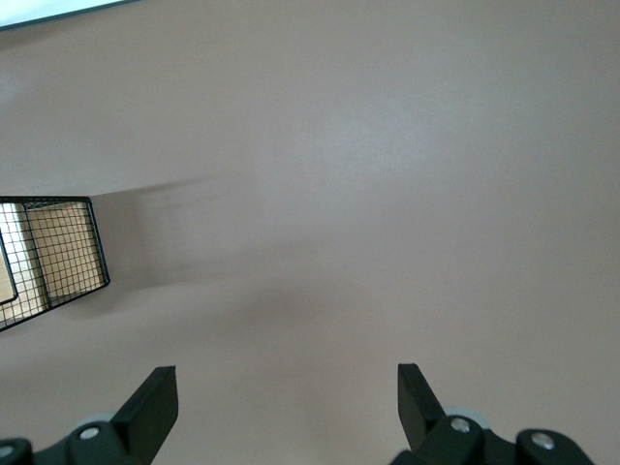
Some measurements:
I want to know how far pixel (328,391) is from pixel (409,76). (in centimeters) Tell me briefly. -> ~56.1 cm
Work out how far pixel (511,190) is from pixel (461,370). (in centimeters) Tell me briefly. -> Looks like 32.5 cm.
From where this photo was taken, how far away is pixel (328,391)? (in centimeters) Tell me briefly. -> About 67.5 cm.
